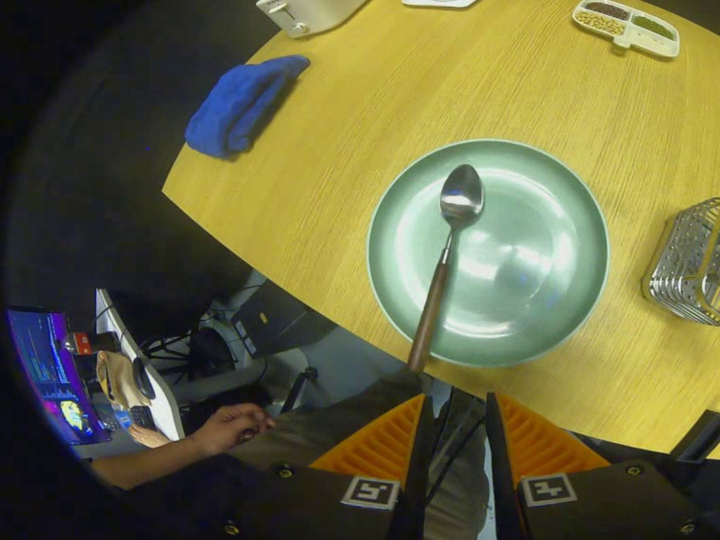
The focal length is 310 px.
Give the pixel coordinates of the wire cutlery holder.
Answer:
(717, 260)

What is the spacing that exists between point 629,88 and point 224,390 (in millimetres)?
1356

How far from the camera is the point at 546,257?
0.739ft

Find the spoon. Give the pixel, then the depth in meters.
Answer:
(446,255), 0.251 meters

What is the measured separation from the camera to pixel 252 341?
3.115ft

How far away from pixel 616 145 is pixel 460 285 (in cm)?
22.5

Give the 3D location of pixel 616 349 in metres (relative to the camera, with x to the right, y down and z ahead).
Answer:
(0.214, 0.081, 0.193)

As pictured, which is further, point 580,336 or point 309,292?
point 309,292

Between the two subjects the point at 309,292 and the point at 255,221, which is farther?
the point at 255,221

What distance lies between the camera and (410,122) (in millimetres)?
307

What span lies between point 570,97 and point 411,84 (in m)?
0.18

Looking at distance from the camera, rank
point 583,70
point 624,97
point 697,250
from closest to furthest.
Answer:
point 697,250 → point 624,97 → point 583,70

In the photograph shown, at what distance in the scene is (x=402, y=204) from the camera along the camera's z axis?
0.913ft

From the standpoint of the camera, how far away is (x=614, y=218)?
0.665 ft

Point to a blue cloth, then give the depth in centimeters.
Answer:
(241, 105), 35.3 centimeters

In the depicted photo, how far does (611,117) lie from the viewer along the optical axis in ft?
0.67

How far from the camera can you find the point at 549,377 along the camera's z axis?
22.3cm

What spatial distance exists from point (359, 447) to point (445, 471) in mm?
304

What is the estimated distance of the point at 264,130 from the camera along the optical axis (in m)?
0.42

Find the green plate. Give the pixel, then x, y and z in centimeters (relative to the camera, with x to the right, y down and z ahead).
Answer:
(555, 208), at (16.2, -6.4, 22.3)

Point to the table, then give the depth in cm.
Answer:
(513, 103), 25.6 cm

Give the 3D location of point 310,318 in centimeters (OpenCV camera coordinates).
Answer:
(-14.8, 15.7, 89.9)
